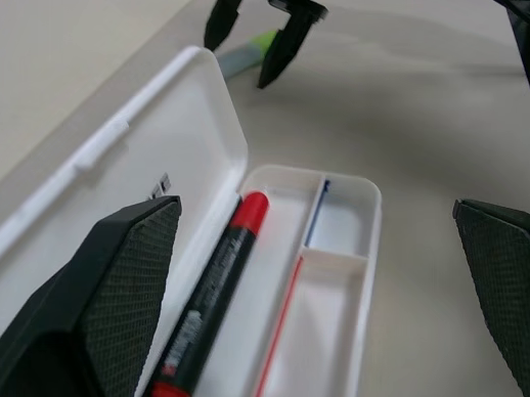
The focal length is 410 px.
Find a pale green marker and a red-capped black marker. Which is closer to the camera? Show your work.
Pale green marker: pixel (248, 55), depth: about 41.0 cm
Red-capped black marker: pixel (188, 346), depth: about 18.4 cm
Comparison: 18.4 < 41.0
Closer to the camera: red-capped black marker
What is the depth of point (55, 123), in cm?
35.6
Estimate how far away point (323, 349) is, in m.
0.194
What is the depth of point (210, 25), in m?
0.365
